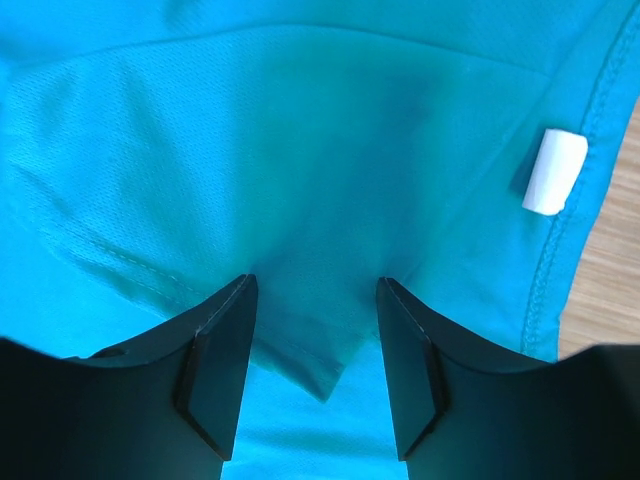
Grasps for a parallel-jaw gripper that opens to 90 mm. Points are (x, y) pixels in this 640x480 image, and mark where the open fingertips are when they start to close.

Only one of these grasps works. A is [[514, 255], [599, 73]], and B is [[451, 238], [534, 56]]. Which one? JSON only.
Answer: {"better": "A", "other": "misses"}

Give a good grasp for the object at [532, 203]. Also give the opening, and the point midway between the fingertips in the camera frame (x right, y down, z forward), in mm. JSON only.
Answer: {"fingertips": [[480, 163], [621, 182]], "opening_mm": 47, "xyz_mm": [76, -22, 129]}

